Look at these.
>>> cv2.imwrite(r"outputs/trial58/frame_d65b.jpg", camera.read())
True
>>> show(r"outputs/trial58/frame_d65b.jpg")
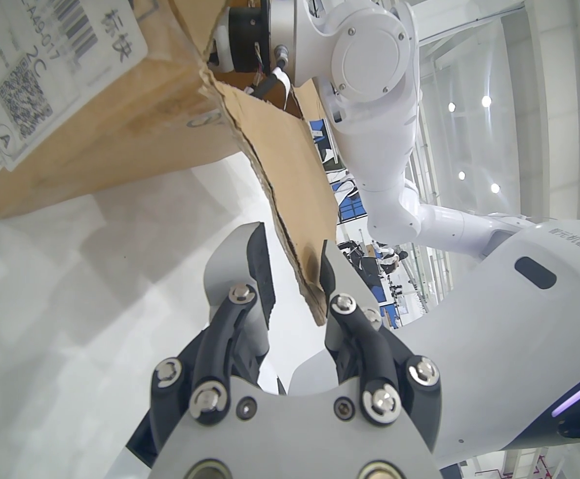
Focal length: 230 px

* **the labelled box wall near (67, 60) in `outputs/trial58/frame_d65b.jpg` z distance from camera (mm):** 77
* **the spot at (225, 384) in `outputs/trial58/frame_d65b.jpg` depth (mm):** 61
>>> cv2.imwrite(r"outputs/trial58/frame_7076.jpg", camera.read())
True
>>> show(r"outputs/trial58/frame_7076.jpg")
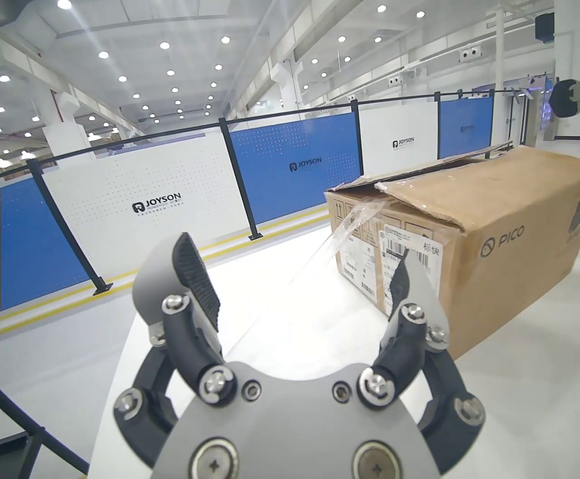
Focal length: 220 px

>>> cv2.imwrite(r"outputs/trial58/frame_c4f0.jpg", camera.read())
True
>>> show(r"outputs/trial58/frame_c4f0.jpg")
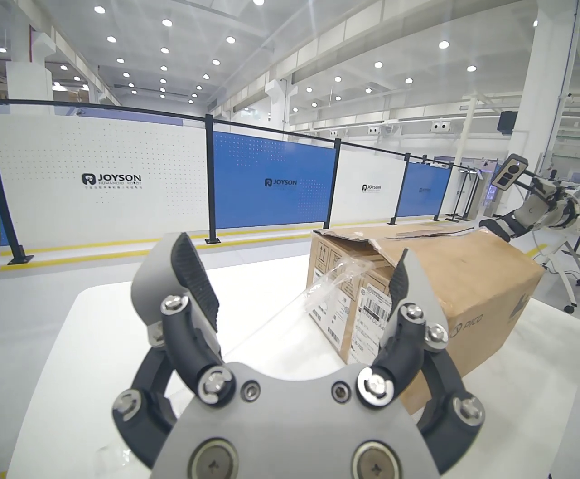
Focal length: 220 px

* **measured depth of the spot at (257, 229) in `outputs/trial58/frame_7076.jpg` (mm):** 2410
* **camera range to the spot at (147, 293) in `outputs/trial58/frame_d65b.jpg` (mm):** 214
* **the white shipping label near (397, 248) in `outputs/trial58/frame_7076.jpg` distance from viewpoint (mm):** 239
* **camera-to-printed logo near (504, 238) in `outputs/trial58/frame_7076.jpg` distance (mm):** 177
